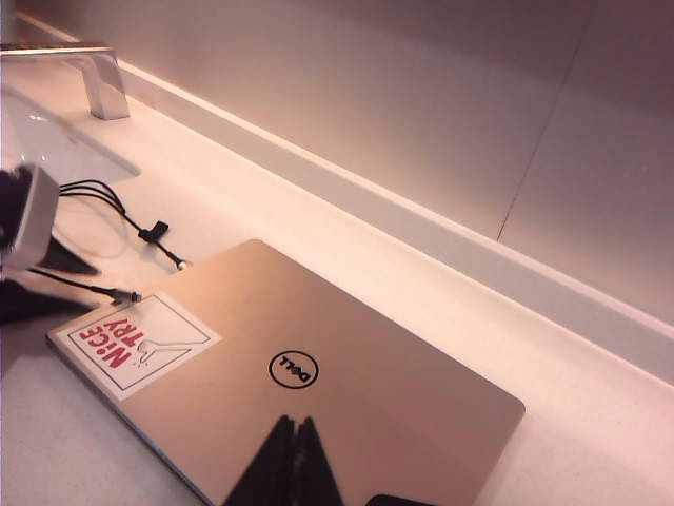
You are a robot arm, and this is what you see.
the round logo grip opening:
40 mm
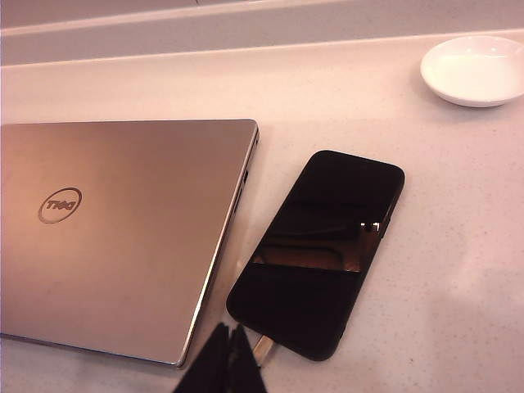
the phone grip opening:
79 mm
